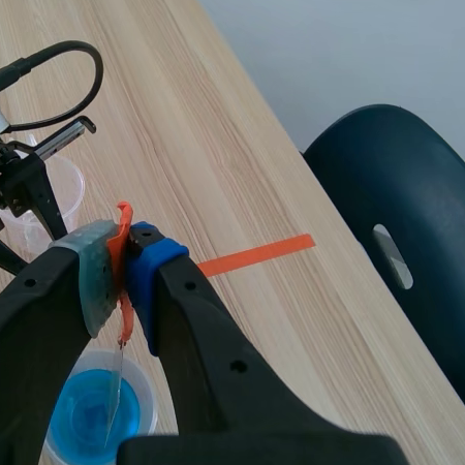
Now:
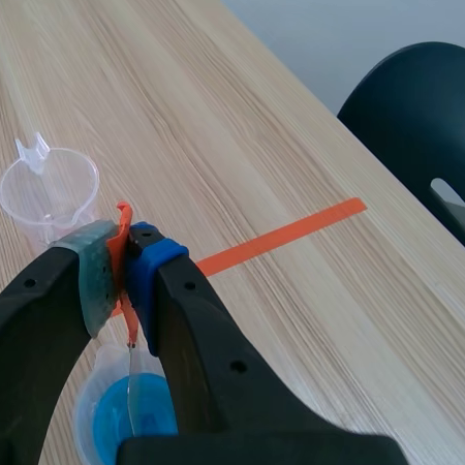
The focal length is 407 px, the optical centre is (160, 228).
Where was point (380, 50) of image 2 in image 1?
[352, 96]
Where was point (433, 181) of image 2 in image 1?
[375, 226]
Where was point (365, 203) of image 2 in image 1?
[314, 240]
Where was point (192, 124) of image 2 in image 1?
[174, 143]
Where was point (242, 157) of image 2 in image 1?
[214, 182]
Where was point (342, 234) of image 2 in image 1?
[291, 265]
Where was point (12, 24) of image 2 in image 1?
[14, 12]
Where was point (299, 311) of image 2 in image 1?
[243, 329]
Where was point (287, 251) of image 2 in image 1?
[241, 275]
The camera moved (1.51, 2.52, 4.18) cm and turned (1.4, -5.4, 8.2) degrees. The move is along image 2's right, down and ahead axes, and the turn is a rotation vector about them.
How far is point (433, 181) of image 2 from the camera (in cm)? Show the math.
Same point in image 1: (375, 226)
Lens distortion: small
Corrected for the turn = (375, 226) rotated by (-1.4, 5.4, -8.2) degrees = (425, 201)
Disparity in y = 201 − 181 = 20 px
Pixels from centre = 201 − 228 = -27 px
Depth = (focal length × move down − pixels from centre × move ahead) / disparity = (407 × 2.52 − (-27) × 4.18) / 20 = (1025.64 − (-112.86)) / 20 = 1138.5 / 20 = 56.9 cm
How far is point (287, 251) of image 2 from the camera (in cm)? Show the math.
Same point in image 1: (241, 275)
Lens distortion: small
Corrected for the turn = (241, 275) rotated by (-1.4, 5.4, -8.2) degrees = (289, 271)
Disparity in y = 271 − 251 = 20 px
Pixels from centre = 271 − 228 = 43 px
Depth = (focal length × move down − pixels from centre × move ahead) / disparity = (407 × 2.52 − 43 × 4.18) / 20 = (1025.64 − 179.74) / 20 = 845.9 / 20 = 42.3 cm
